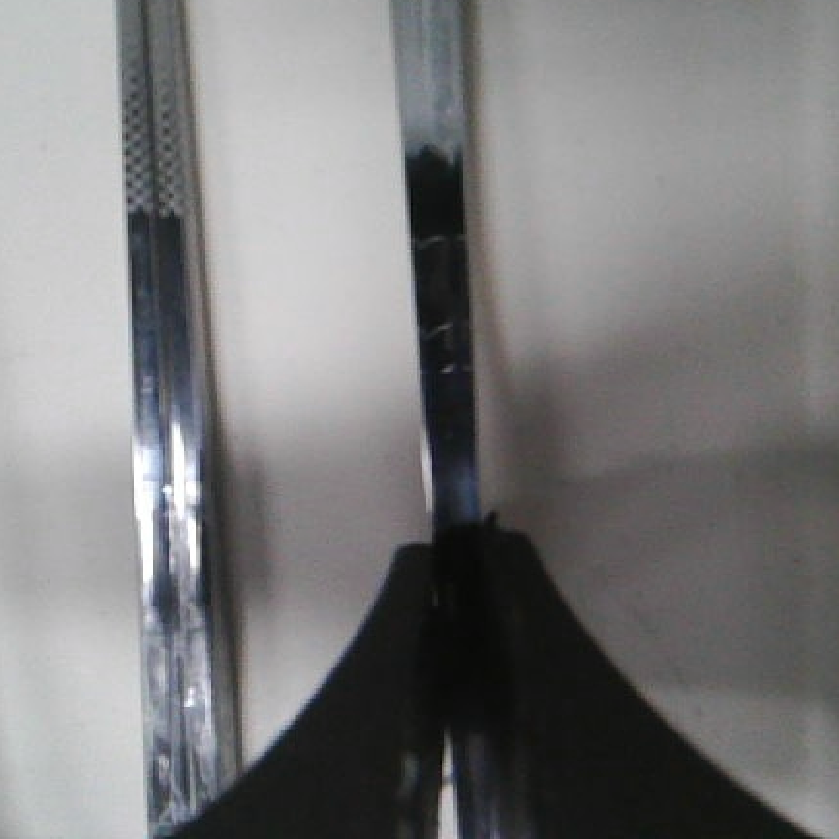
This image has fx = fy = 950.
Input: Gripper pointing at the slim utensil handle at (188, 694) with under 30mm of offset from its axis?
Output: No
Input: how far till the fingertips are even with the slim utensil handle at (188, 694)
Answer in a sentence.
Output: The remaining forward travel before the fingers are even with the slim utensil handle at (188, 694) is 1.2cm.
